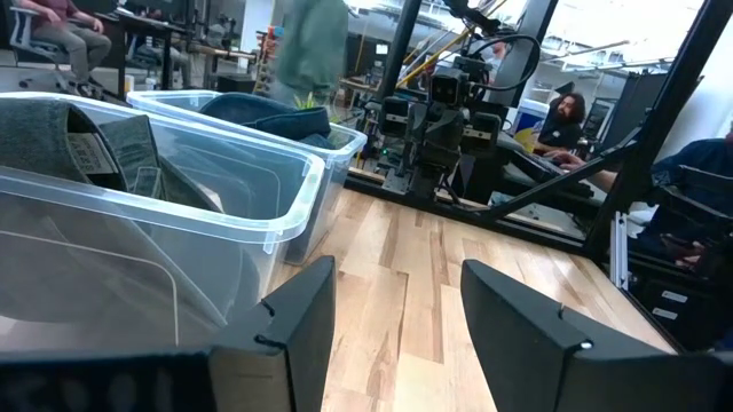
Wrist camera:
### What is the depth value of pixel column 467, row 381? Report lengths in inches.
12.8 in.

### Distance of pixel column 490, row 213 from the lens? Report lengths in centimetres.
71.5 cm.

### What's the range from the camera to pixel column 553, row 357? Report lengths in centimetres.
6.3 cm.

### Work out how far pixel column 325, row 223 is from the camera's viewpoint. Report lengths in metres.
0.505 m.

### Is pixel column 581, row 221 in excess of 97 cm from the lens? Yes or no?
No.

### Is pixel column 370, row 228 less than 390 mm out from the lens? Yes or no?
No.

